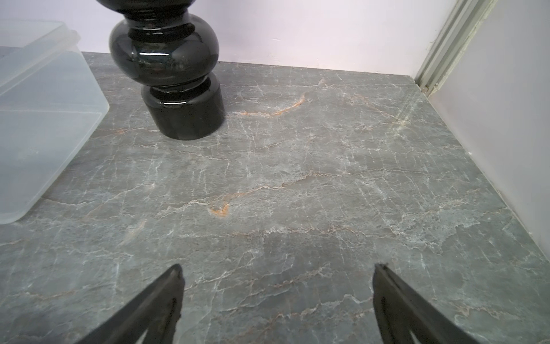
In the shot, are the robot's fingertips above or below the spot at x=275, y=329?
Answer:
The robot's fingertips appear above the spot at x=275, y=329 in the shot.
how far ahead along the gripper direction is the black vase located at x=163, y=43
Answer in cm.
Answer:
Close to 13.8 centimeters.
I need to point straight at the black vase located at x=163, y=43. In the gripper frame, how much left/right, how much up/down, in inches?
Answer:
The gripper should go 4.1 inches to the left and 4.1 inches up.
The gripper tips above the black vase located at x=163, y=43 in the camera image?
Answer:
No.
